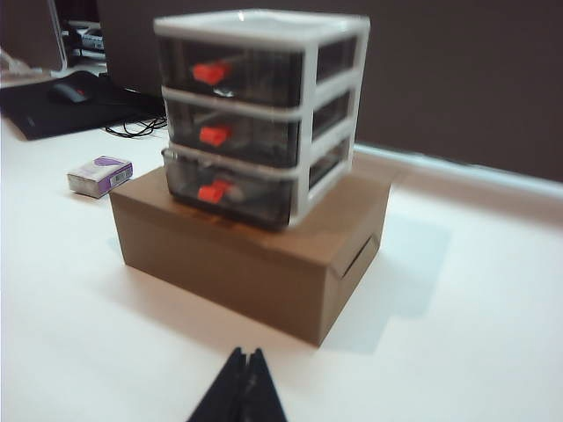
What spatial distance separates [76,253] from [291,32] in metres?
0.35

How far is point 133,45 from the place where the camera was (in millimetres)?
959

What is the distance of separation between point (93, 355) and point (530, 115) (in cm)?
62.9

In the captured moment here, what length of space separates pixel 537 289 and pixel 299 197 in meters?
0.29

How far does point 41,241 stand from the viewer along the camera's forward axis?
1.567 ft

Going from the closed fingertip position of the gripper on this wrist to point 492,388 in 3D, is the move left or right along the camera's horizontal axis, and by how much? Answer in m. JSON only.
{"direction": "right", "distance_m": 0.171}

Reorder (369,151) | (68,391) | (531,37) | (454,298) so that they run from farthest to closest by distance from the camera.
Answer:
(369,151)
(531,37)
(454,298)
(68,391)

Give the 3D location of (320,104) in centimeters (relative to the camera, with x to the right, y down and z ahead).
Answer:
(2.8, -8.7, 32.9)

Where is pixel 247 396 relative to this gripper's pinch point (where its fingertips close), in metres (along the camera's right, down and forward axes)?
(0.001, 0.003, -0.009)

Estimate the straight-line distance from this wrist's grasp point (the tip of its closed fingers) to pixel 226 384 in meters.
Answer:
0.01

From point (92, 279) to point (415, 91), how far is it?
545 mm

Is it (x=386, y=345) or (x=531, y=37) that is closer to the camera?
(x=386, y=345)

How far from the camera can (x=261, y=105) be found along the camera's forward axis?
282 mm

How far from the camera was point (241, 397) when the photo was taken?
0.09 meters

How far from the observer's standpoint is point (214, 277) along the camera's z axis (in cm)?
37.1

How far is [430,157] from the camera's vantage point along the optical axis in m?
0.73

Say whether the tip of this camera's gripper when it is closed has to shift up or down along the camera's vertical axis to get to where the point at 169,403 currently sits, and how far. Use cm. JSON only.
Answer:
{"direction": "down", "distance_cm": 10.7}

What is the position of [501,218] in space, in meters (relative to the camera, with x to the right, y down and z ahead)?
(0.296, 0.012, 0.554)

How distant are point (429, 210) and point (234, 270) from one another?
33.4cm

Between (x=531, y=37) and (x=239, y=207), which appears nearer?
(x=239, y=207)

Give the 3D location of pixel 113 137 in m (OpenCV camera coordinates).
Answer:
(-0.337, -0.140, 0.781)

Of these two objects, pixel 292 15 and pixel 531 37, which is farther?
pixel 531 37

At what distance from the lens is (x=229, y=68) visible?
276mm

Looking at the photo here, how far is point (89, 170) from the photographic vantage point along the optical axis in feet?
1.90

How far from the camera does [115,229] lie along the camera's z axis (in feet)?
1.65

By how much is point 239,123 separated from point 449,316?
269 mm

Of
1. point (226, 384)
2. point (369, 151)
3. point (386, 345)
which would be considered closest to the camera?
point (226, 384)
